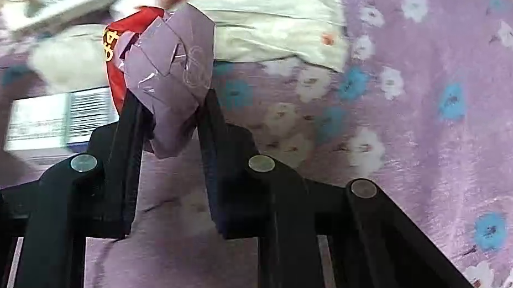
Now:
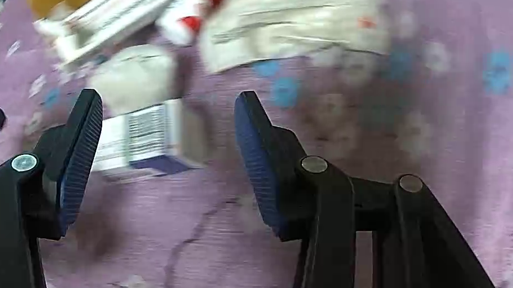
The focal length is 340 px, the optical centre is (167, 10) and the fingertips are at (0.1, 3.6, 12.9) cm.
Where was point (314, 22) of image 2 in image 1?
[274, 32]
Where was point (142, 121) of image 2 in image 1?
[87, 101]
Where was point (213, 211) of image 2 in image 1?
[150, 208]
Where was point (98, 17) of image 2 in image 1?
out of view
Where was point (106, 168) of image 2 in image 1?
[38, 148]
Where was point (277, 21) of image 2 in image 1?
[237, 23]
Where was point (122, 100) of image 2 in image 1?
[66, 78]
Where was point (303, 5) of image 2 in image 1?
[268, 12]
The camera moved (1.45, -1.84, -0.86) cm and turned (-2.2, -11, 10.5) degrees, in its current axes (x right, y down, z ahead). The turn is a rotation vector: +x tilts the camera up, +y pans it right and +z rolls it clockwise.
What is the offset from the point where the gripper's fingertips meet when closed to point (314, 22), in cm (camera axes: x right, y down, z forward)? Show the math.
Same point in image 1: (274, 32)
Lens distortion: too large to triangulate
Depth ≈ 19.7 cm
Right of the camera ≈ 9.2 cm
Down from the camera ≈ 0.8 cm
Offset = (right, down, depth) − fingertips = (9.2, 0.8, 19.7) − (0.1, 3.6, 12.9) = (9.1, -2.8, 6.8) cm
Between the fingers? no
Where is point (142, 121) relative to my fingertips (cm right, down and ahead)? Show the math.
Same point in image 1: (87, 101)
Lens distortion: small
Corrected for the turn = (87, 101) rotated by (2.2, 11, -10.5) degrees = (170, 92)
Disparity in y = 92 − 121 = -29 px
Pixels from centre = 92 − 10 = 82 px
Depth = (focal length × move down − pixels from centre × move ahead) / disparity = (340 × (-1.84) − 82 × (-0.86)) / (-29) = (-625.6 − (-70.52)) / (-29) = -555.08 / (-29) = 19.1 cm
Right of the camera ≈ -1.4 cm
Down from the camera ≈ 6.5 cm
Offset = (right, down, depth) − fingertips = (-1.4, 6.5, 19.1) − (0.1, 3.6, 12.9) = (-1.5, 2.9, 6.2) cm
Between the fingers? no
